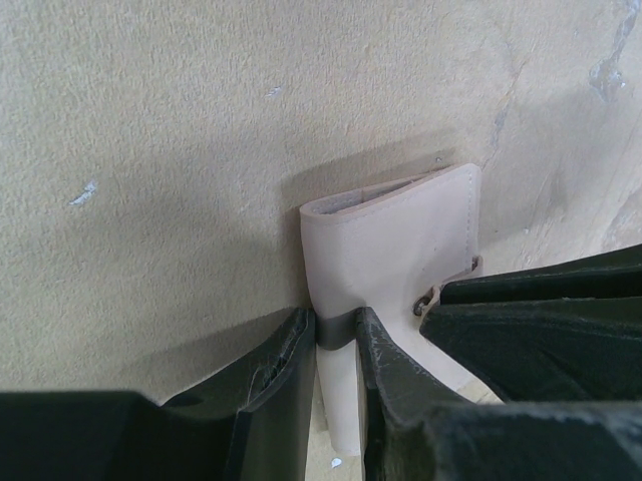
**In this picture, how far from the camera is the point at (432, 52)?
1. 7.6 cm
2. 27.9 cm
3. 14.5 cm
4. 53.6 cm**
3

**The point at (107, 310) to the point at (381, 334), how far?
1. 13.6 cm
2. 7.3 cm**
2

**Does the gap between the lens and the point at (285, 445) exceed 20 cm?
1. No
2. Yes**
1

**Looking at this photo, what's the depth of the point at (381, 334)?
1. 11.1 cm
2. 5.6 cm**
1

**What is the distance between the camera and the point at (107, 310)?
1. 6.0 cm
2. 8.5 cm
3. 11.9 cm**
3

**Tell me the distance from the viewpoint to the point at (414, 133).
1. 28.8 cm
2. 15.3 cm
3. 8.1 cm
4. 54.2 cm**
2

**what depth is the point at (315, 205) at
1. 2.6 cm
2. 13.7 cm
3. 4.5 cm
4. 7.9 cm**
2

